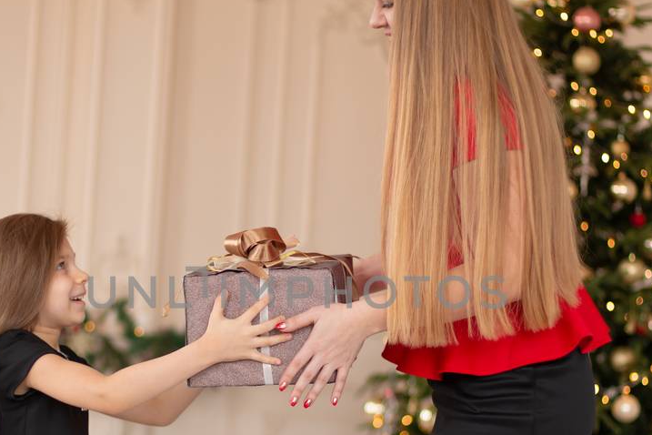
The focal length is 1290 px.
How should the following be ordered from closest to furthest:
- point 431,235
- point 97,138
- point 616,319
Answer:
point 431,235
point 616,319
point 97,138

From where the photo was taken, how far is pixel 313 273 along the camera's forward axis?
200 cm

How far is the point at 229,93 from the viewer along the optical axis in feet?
17.1

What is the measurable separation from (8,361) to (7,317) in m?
0.09

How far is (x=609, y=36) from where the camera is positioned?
14.0 ft

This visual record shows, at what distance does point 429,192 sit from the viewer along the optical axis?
6.25 ft

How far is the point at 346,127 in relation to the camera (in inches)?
205

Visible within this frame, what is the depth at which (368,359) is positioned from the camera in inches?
201

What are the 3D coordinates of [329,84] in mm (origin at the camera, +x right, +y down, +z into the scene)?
(14, -534, 5223)

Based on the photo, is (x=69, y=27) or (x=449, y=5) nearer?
(x=449, y=5)

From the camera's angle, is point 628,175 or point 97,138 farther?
point 97,138

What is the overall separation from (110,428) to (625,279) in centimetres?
205

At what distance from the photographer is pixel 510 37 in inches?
79.5

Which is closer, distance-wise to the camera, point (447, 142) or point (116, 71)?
point (447, 142)

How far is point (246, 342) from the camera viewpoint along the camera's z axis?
6.44ft

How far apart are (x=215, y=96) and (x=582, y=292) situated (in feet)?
10.9

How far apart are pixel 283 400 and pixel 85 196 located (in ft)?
3.68

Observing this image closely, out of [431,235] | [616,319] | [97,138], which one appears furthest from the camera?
[97,138]

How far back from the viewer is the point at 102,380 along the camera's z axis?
2057 mm

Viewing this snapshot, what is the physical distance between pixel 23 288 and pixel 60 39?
313 centimetres

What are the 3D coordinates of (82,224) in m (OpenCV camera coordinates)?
(-0.94, 0.03, 4.98)

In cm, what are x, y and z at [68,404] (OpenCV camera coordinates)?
(-43, 31, 215)

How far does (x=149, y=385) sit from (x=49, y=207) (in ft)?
10.4
